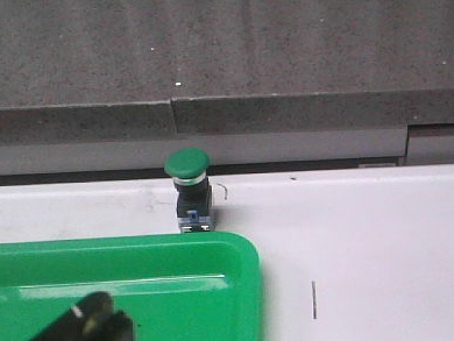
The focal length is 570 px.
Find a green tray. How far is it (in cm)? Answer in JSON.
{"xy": [189, 286], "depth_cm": 47.5}
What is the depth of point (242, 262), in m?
0.46
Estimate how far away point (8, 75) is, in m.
0.58
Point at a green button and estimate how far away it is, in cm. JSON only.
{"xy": [189, 162], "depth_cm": 48.8}
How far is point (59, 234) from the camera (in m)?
0.53
